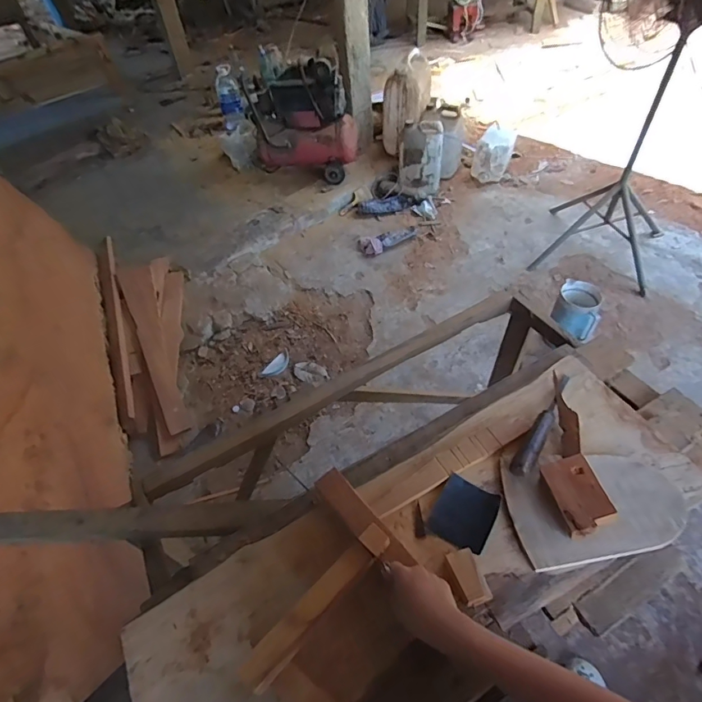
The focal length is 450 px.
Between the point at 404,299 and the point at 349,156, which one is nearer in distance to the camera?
the point at 404,299

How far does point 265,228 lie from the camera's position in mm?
2260

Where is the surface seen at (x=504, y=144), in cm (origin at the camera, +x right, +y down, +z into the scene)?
(82.3, -110.9, 240.7)

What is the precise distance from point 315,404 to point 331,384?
0.055 meters

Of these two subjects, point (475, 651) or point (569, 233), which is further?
point (569, 233)

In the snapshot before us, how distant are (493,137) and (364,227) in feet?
2.844

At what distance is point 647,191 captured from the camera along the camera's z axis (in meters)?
2.361

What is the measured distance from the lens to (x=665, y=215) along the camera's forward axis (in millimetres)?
2254

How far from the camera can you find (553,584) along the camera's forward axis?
60.5cm

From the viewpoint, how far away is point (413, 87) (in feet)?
7.513

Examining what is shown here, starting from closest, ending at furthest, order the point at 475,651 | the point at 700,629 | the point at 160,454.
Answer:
1. the point at 475,651
2. the point at 700,629
3. the point at 160,454

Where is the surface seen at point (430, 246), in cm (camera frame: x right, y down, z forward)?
(39.1, -51.3, 220.6)

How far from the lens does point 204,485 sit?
148.2 centimetres

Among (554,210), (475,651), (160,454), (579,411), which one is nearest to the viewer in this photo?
(475,651)

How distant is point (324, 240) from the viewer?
2.272 meters

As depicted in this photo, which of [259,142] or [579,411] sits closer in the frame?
[579,411]

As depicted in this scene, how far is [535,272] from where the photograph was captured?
2009 millimetres

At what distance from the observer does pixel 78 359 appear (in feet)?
4.953

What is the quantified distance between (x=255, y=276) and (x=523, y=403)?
1.577 m

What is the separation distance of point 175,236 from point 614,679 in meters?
2.341

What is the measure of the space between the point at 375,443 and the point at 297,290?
0.848 m

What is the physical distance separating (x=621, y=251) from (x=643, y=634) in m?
1.603

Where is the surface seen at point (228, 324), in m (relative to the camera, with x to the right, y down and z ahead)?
(-0.535, -0.114, 1.954)
